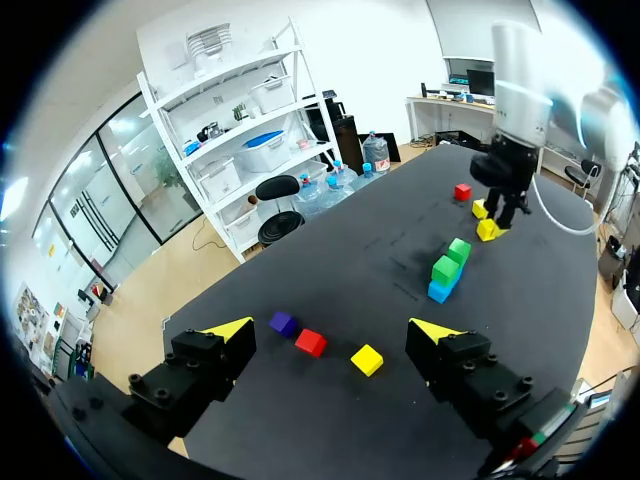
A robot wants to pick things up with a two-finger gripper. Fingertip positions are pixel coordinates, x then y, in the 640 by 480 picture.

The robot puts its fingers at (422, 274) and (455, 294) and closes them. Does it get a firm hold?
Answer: Yes

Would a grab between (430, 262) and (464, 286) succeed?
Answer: Yes

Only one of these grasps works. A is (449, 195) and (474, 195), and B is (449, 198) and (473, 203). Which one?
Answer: A

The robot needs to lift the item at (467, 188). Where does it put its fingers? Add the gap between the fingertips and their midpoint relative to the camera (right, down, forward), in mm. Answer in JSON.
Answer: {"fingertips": [[450, 193], [473, 197]], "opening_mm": 63, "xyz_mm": [332, -123, 444]}

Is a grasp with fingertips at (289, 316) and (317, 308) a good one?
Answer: No

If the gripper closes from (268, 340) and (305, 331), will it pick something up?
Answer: No

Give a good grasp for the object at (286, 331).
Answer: [[272, 330], [299, 323]]

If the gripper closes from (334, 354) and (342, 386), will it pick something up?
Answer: No

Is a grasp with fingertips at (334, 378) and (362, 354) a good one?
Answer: No

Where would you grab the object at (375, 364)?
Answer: [[354, 375], [381, 349]]

